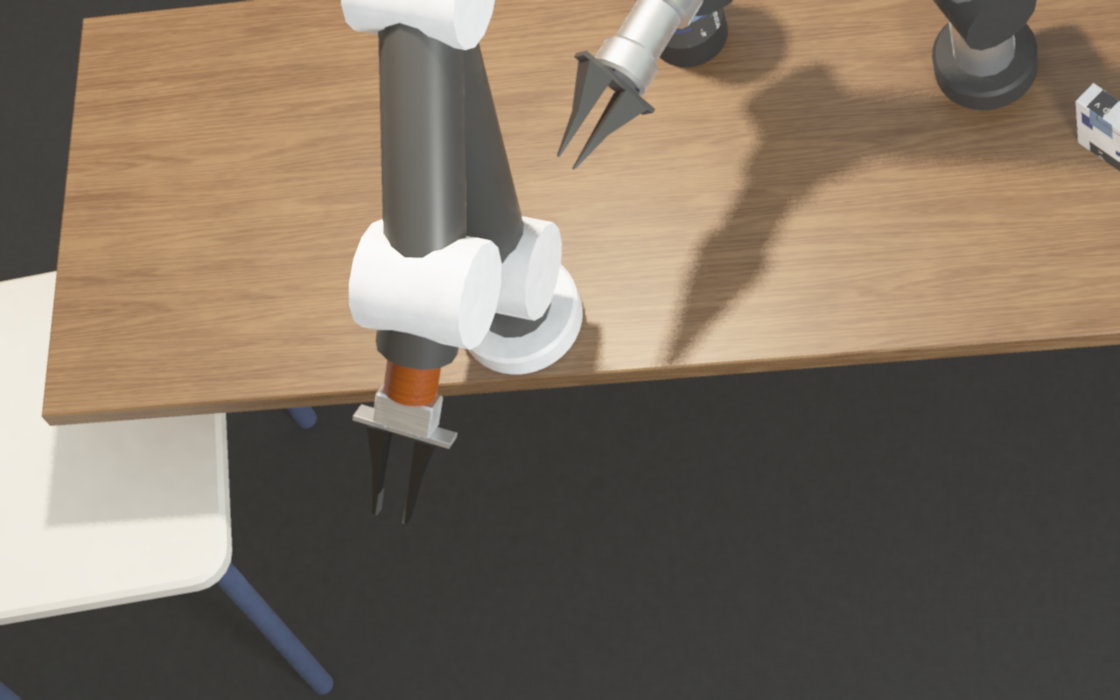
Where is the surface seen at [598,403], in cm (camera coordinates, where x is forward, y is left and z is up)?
(351.4, -5.1, -7.1)

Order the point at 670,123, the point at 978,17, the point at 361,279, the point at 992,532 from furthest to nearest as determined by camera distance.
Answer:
the point at 992,532
the point at 670,123
the point at 978,17
the point at 361,279

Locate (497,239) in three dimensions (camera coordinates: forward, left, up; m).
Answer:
(2.667, 0.063, 0.111)

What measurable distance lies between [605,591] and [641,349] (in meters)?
0.65

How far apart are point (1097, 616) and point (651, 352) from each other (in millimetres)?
774

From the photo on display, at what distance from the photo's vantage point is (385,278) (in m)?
2.44

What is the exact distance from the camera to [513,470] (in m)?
3.50

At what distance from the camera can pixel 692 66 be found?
116.88 inches

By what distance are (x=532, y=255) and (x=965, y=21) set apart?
504mm

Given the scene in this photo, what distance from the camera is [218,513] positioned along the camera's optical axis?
9.967ft

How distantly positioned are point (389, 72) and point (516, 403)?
1.18m

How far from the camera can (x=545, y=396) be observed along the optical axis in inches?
139.17

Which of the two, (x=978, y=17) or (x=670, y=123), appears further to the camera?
(x=670, y=123)

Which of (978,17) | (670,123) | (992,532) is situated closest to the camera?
(978,17)

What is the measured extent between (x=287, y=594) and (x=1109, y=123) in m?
1.31

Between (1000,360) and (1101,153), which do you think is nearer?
(1101,153)

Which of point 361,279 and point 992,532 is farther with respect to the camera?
point 992,532

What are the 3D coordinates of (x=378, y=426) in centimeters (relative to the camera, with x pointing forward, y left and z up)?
(256.2, 17.5, -7.4)

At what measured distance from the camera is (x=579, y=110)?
8.622 ft

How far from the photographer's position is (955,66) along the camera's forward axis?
9.385 ft

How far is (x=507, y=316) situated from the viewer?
2.78 meters

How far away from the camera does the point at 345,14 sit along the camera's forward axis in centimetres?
241.3

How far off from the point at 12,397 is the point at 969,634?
119.8 centimetres
